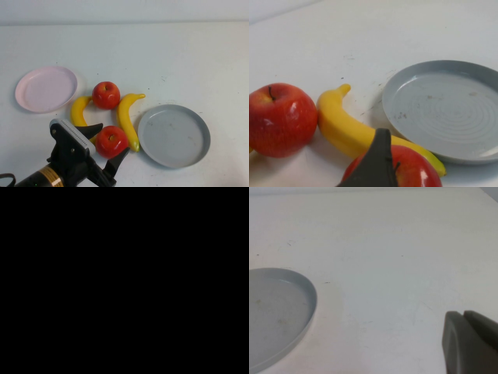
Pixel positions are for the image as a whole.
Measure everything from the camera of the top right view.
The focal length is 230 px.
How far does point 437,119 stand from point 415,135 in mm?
39

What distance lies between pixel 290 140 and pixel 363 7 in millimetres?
466

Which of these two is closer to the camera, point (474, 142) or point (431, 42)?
point (474, 142)

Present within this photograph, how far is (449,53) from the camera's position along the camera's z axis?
1.358 ft

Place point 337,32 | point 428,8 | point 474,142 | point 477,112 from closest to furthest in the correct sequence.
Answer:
point 474,142 → point 477,112 → point 337,32 → point 428,8

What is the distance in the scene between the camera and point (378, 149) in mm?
88

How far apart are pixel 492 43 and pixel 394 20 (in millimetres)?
213

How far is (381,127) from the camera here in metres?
0.295

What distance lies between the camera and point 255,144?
23.3cm

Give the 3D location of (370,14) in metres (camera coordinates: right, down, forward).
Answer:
(-0.003, -0.198, 0.569)

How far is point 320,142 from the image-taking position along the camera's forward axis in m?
0.284

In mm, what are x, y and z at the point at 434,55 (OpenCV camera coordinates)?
(110, -73, 413)

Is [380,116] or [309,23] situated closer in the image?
[380,116]

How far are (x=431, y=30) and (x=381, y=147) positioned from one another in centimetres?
44.2

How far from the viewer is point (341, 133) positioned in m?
0.248

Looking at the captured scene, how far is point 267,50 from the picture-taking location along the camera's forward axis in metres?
0.466

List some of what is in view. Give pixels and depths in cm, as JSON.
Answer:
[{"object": "grey plate", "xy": [466, 70], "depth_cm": 35.2}]

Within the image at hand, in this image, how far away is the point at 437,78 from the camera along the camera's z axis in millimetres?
353
